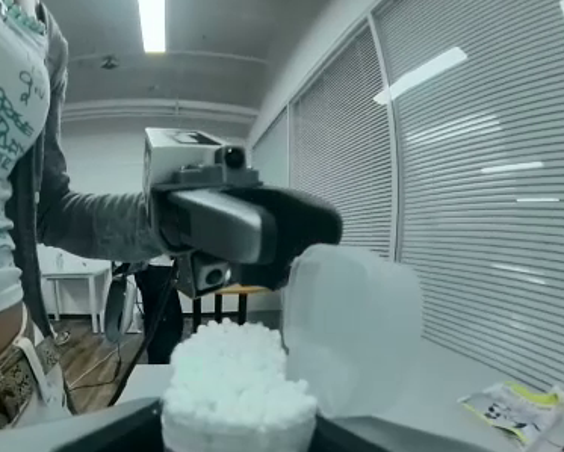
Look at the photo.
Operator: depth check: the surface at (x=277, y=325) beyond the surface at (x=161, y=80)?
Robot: no
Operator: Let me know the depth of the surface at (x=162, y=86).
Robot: 2.91 metres, roughly.
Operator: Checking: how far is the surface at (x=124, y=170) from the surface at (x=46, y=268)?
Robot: Looks like 1.75 metres.
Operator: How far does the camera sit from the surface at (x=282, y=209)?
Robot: About 0.19 metres.
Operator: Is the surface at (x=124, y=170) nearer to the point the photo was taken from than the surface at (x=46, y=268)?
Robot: no
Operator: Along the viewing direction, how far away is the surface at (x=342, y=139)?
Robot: The depth is 1.50 metres.
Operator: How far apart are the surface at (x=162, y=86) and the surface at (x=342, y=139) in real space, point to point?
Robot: They're about 2.88 metres apart.
